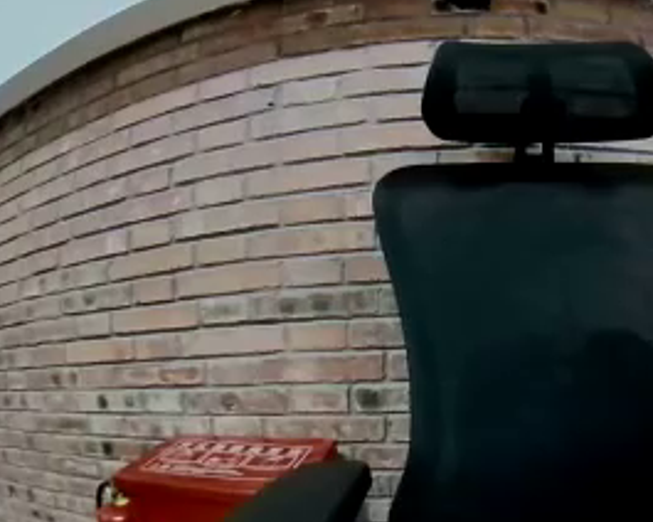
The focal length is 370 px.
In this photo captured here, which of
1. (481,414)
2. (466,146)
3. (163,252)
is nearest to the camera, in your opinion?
(481,414)

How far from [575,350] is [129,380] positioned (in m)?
0.87

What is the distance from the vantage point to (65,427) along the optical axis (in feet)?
2.74

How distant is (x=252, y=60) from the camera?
31.74 inches

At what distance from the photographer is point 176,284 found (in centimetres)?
77.5

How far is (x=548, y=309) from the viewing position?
0.43m

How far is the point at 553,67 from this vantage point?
47.9 cm

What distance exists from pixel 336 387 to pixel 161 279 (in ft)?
1.42

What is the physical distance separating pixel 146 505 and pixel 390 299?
55.8cm

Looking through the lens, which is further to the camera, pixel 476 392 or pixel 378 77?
pixel 378 77

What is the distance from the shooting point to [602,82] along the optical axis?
45.3 centimetres

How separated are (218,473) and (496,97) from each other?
70.8 cm

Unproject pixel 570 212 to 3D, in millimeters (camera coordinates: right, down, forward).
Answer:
(340, -87, 476)

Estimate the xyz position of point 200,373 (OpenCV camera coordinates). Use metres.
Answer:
(-0.261, 0.216, 0.733)

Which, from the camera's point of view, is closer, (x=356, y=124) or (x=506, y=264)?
(x=506, y=264)

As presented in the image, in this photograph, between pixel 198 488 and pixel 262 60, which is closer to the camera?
pixel 198 488

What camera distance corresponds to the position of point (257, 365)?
2.297ft

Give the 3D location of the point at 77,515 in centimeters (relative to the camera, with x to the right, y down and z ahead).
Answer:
(-73.5, 63.7, 80.6)

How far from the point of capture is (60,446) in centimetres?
83.6

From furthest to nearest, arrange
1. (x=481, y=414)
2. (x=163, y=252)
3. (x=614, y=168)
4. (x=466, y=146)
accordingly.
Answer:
1. (x=163, y=252)
2. (x=466, y=146)
3. (x=614, y=168)
4. (x=481, y=414)

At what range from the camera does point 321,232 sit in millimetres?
703

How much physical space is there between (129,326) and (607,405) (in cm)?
90.9

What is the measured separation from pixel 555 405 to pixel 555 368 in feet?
0.16
